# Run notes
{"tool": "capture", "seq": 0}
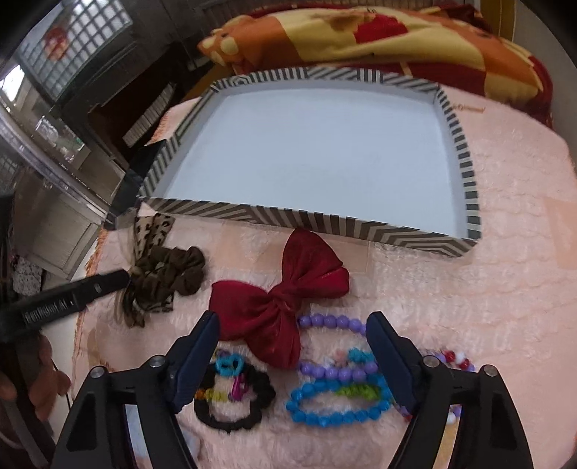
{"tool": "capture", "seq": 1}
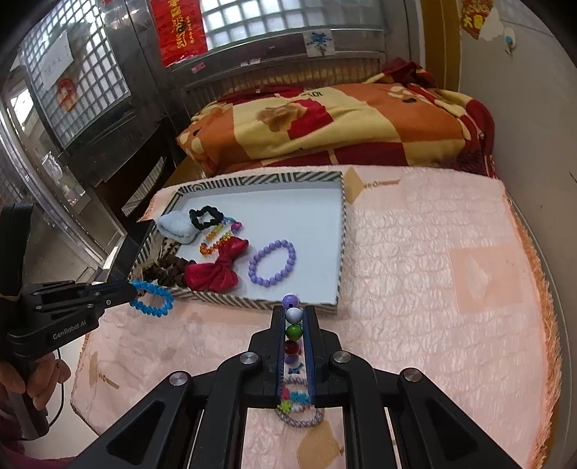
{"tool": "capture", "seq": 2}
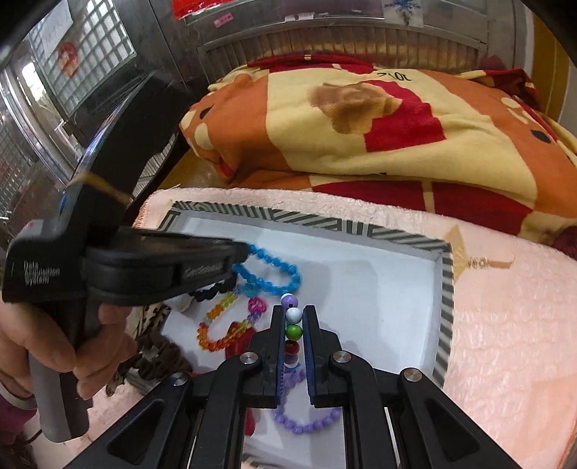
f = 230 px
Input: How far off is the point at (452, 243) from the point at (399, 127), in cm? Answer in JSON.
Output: {"value_cm": 13.1}
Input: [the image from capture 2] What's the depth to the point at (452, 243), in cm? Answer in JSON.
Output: {"value_cm": 19.2}
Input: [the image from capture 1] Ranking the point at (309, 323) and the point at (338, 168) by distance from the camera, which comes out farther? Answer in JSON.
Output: {"value": "point at (338, 168)"}
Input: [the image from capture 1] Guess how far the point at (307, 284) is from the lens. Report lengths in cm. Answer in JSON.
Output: {"value_cm": 27.7}
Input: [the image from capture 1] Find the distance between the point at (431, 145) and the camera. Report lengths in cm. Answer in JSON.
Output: {"value_cm": 32.4}
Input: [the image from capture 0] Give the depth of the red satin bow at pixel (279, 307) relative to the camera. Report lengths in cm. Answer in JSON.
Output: {"value_cm": 14.9}
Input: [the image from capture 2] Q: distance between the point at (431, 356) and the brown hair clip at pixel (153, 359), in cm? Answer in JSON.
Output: {"value_cm": 26.6}
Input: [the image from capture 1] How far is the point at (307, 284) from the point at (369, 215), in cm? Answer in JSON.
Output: {"value_cm": 15.0}
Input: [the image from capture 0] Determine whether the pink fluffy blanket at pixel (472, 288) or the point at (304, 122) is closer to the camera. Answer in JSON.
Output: {"value": "pink fluffy blanket at pixel (472, 288)"}
